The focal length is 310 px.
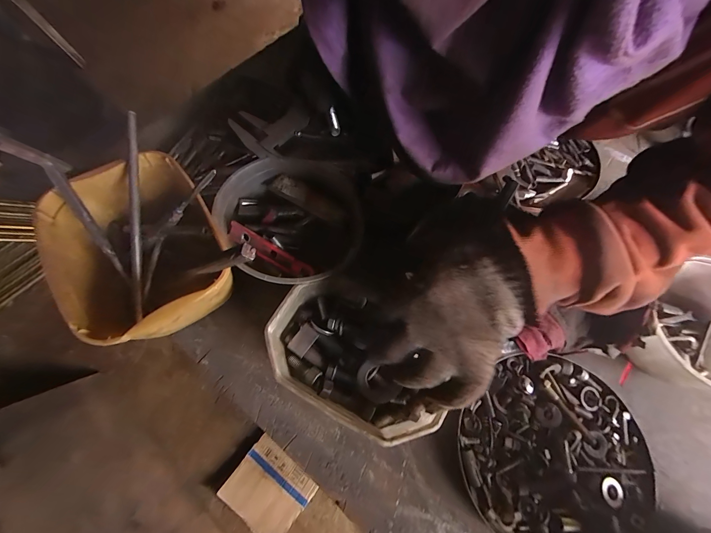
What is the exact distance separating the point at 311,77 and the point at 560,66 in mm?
289

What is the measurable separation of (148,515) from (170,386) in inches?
12.99

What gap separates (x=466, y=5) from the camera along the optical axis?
0.502ft

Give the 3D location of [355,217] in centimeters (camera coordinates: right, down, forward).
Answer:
(0.0, -5.7, 35.3)

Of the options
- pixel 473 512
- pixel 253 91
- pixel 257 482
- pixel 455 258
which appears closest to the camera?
pixel 455 258

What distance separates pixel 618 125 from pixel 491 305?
0.516ft

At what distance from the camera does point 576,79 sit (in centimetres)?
16.0

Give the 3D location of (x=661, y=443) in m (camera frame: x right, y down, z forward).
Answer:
(0.319, 0.185, 0.320)

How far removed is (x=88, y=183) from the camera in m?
0.323

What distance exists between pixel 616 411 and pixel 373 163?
39.9cm

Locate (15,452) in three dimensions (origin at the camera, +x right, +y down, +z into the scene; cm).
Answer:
(-79.5, 43.5, 71.2)

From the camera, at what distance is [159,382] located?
95.2cm

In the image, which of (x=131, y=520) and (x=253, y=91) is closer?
(x=253, y=91)

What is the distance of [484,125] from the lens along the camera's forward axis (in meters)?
0.224

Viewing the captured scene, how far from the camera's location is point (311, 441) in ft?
1.027

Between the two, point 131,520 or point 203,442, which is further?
point 203,442

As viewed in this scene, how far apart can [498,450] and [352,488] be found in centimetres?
14.9

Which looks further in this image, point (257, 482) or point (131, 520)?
point (257, 482)

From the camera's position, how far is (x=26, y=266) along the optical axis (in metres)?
1.040

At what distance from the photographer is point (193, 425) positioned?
951 mm

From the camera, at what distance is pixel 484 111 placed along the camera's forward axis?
8.60 inches

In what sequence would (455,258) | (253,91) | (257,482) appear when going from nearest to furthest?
1. (455,258)
2. (253,91)
3. (257,482)

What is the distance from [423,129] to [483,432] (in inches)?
11.71
